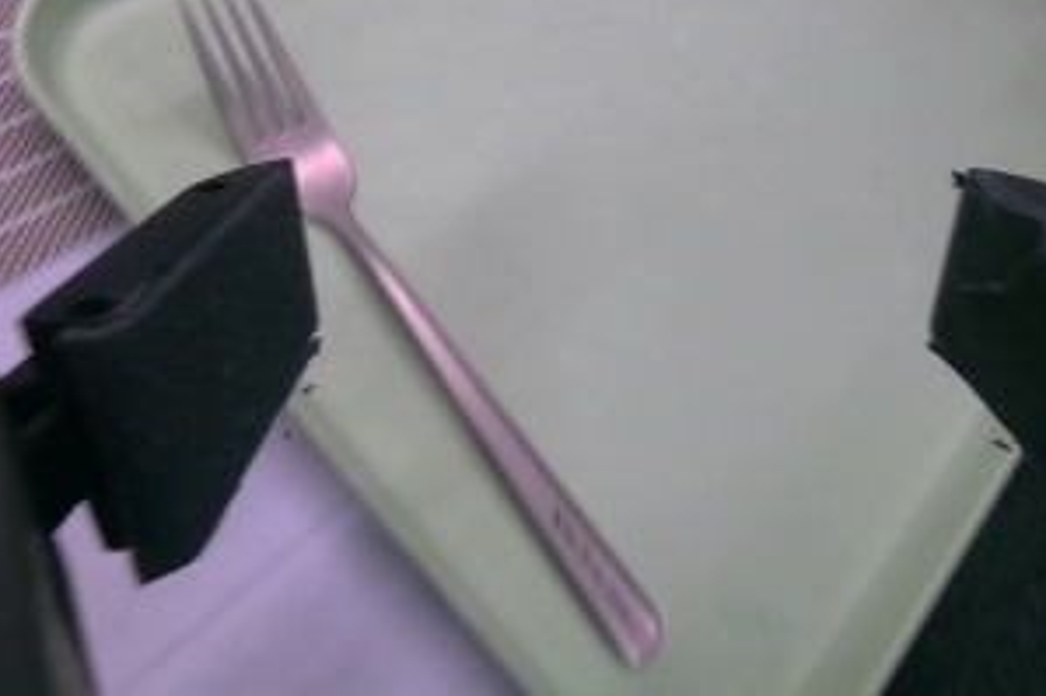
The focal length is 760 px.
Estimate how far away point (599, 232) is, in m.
0.215
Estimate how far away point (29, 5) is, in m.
0.188
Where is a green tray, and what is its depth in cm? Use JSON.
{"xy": [669, 64], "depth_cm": 25.1}
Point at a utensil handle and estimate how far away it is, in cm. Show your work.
Position in the image: (617, 603)
Edge pixels: (348, 218), (651, 651)
Size in pixels = √((651 − 348)² + (651 − 218)²) = 528 px
True size ≈ 12.7 cm
Depth = focal length × true size ÷ size in pixels = 760 × 12.7 ÷ 528 = 18.3 cm
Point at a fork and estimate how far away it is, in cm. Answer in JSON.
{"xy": [267, 106], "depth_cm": 20.3}
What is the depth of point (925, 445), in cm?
21.5
